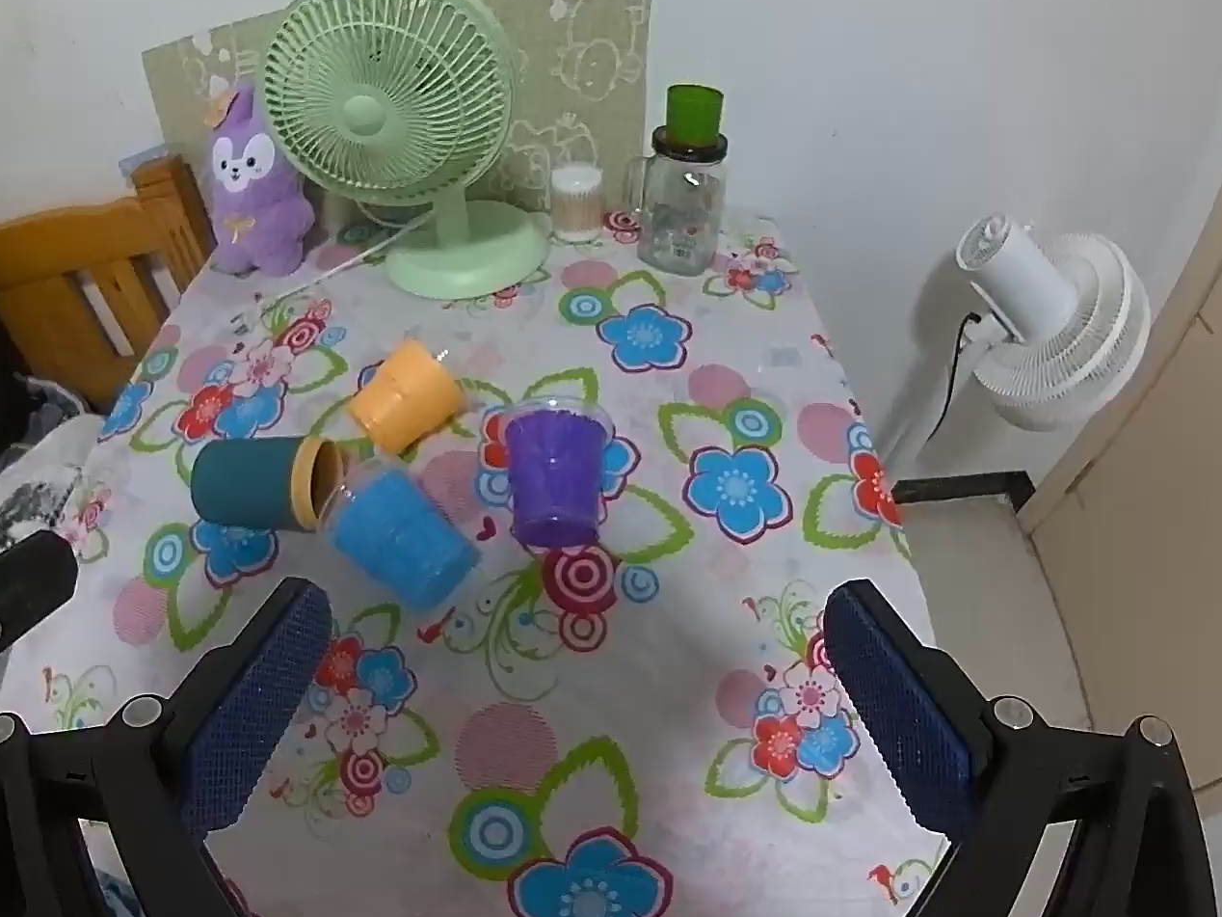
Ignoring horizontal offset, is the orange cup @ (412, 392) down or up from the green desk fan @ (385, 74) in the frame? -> down
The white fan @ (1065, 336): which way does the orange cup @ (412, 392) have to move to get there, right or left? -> right
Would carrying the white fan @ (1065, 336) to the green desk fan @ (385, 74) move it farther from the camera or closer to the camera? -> closer
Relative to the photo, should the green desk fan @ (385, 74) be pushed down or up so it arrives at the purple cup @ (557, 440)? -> down
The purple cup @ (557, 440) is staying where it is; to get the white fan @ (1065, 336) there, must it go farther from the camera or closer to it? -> closer
